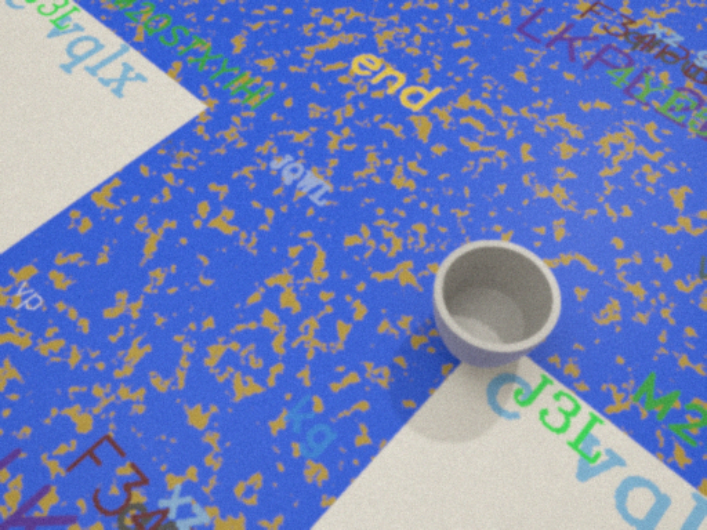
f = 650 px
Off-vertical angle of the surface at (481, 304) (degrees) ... 90°
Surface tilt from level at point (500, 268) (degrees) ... 80°
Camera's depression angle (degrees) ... 60°
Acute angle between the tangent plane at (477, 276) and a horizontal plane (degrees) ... 77°
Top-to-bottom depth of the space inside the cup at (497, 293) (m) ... 0.03 meters
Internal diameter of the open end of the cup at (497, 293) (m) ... 0.04 meters
